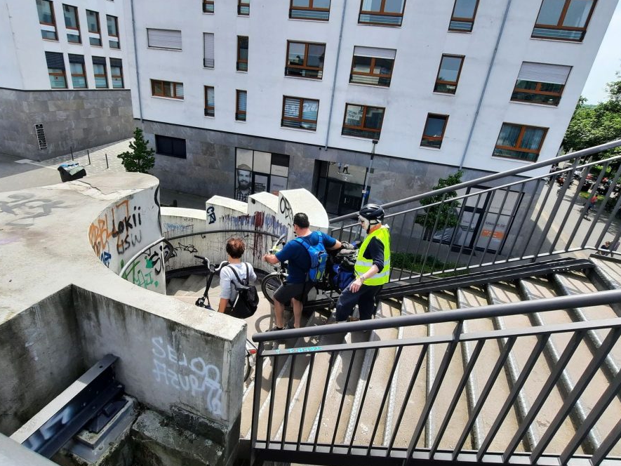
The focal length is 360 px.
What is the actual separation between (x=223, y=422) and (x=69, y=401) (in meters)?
1.16

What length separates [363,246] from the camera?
4.12m

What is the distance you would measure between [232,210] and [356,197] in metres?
9.87

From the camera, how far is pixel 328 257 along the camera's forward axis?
497 cm

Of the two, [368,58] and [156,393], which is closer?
[156,393]

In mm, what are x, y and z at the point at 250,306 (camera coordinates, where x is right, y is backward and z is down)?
(-773, -4526, 936)

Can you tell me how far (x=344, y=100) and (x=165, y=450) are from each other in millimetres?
14455

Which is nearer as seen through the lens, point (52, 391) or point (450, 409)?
point (450, 409)

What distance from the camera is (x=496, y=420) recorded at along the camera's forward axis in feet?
7.39

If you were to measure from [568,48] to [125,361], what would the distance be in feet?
53.8

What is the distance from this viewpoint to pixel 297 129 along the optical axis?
16.0m

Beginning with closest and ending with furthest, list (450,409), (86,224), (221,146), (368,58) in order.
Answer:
(450,409) → (86,224) → (368,58) → (221,146)

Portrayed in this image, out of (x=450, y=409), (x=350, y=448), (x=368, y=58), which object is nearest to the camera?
(x=450, y=409)

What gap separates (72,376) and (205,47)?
16048 millimetres

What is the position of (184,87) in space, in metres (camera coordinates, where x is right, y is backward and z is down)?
(-5.92, -16.45, -6.83)

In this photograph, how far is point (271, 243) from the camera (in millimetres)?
7799

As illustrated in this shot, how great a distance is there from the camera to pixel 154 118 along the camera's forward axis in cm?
1754

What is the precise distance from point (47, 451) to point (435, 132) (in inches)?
603

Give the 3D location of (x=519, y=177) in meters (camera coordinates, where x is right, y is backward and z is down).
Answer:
(7.96, -14.26, -2.14)

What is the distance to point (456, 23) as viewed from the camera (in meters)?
13.5

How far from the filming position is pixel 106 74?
23832 mm

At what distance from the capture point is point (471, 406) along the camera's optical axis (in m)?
2.95
